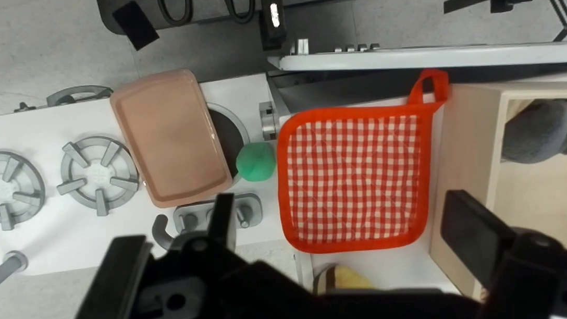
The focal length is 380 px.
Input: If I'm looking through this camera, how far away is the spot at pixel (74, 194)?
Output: 658 millimeters
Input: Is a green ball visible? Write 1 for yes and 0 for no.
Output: 1
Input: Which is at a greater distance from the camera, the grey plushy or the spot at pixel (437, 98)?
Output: The spot at pixel (437, 98)
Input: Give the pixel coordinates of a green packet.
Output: No green packet in this image
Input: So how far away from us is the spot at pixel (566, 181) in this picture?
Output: 282 millimeters
